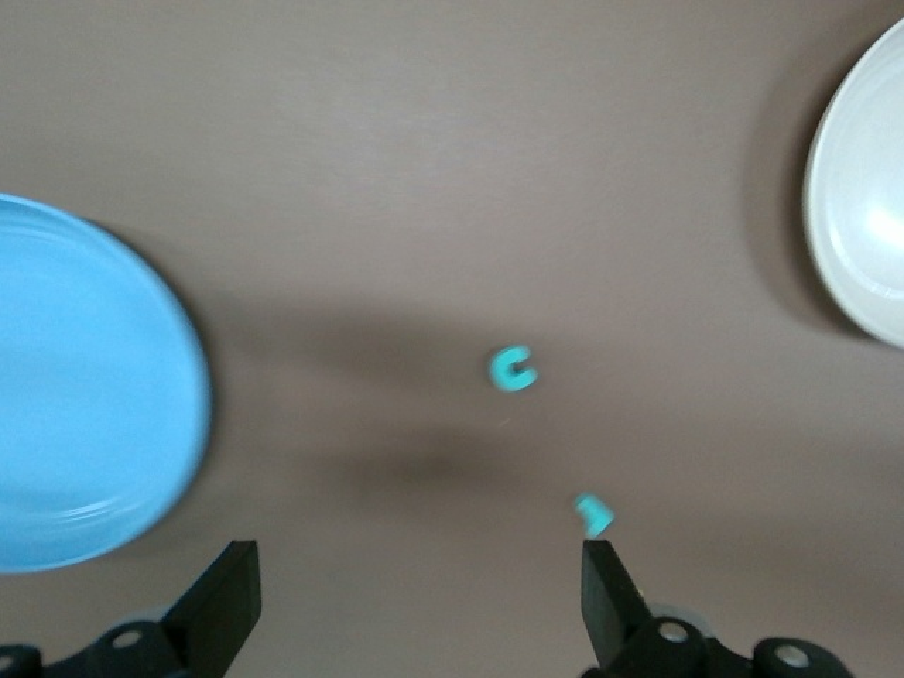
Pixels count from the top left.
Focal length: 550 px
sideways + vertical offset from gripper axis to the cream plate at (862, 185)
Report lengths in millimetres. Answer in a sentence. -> In its own frame, the gripper should go toward the cream plate at (862, 185) by 247 mm to the right and 141 mm up.
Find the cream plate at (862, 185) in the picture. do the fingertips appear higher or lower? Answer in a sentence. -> The fingertips are lower in the picture.
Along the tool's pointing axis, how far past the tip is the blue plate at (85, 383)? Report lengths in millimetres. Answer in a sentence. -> Along where the gripper points, the separation between its tips and the blue plate at (85, 383) is 138 mm.
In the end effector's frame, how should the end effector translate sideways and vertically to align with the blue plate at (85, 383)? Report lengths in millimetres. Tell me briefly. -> You'd move 195 mm to the left and 29 mm up.
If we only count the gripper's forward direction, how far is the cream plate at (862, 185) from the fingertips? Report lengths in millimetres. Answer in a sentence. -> The axial distance from the jaws to the cream plate at (862, 185) is 166 mm.
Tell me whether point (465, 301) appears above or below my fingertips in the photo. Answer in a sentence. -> In the photo, point (465, 301) is above the fingertips.
